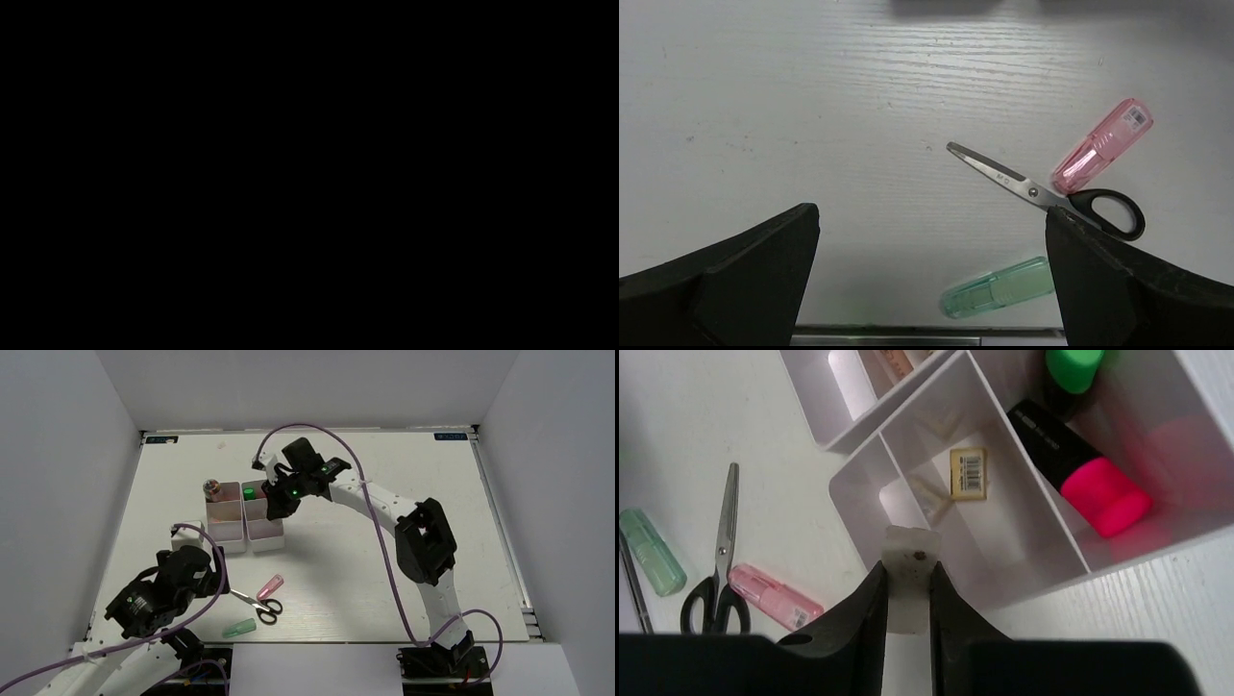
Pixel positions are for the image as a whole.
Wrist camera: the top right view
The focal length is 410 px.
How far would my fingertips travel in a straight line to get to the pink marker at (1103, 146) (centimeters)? Approx. 19.1 cm
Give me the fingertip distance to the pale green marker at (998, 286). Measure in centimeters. Approx. 16.8 cm
